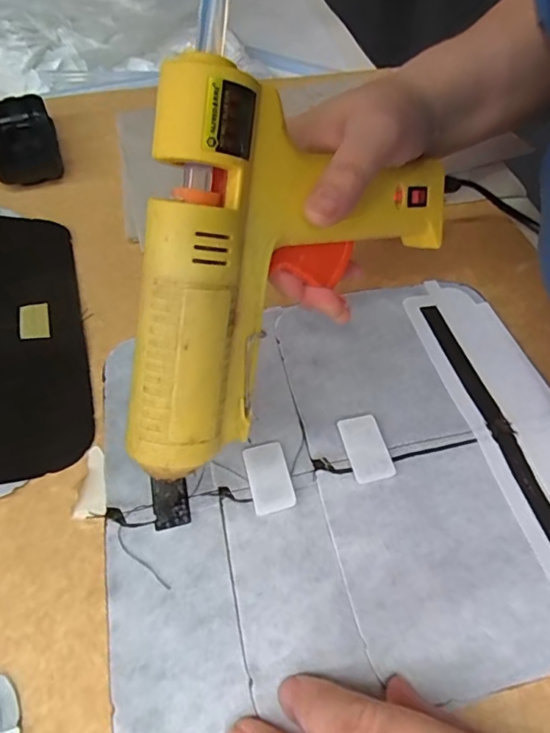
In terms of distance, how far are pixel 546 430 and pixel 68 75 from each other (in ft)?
1.93

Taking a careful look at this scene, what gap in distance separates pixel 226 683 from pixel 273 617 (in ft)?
0.09

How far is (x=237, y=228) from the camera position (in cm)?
20.0

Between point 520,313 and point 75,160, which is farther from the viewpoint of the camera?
point 75,160

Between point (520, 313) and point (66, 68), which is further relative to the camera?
point (66, 68)

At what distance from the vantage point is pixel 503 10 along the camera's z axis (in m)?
0.33

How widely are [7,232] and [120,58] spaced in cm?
35.8

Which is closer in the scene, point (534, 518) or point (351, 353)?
point (534, 518)

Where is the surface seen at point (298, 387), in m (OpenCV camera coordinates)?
(0.013, 0.010, 0.280)

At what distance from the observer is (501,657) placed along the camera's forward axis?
0.21 metres

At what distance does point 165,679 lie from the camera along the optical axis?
0.21 m

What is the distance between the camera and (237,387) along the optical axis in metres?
0.23

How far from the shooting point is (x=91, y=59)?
0.56 meters

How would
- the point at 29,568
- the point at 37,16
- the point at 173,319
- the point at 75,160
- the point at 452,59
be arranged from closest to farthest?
the point at 173,319 → the point at 29,568 → the point at 452,59 → the point at 75,160 → the point at 37,16

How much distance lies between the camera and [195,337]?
7.88 inches

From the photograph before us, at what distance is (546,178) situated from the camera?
28.2 cm

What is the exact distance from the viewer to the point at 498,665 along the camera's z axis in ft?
0.68

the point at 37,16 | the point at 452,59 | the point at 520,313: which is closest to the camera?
the point at 452,59

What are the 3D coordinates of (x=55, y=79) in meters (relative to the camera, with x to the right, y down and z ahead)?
(-0.245, -0.322, 0.547)

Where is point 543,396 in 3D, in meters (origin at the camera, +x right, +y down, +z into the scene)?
(0.139, 0.014, 0.273)

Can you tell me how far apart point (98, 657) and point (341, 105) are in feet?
0.85

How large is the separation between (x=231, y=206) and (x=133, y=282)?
0.499ft

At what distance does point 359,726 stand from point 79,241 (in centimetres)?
31.3
